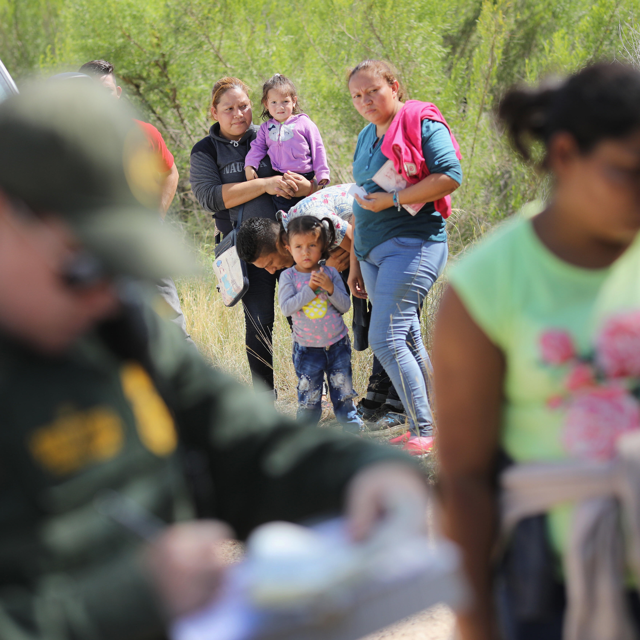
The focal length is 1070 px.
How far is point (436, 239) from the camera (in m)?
4.237
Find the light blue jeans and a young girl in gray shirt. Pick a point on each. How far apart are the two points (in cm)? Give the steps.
Light blue jeans: at (400, 320), depth ≈ 417.6 cm
Young girl in gray shirt: at (318, 323), depth ≈ 444.1 cm
Difference across the image ≈ 32.1 cm
Depth difference = 444.1 - 417.6 = 26.5 cm
Total distance = √(difference across the image² + depth difference²) = √(32.1² + 26.5²) = 41.6 cm
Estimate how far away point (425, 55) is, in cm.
691.1
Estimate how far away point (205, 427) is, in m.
2.264
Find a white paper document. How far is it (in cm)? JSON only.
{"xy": [394, 183], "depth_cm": 417.5}
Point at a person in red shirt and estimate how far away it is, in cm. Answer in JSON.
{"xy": [163, 175], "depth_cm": 470.2}
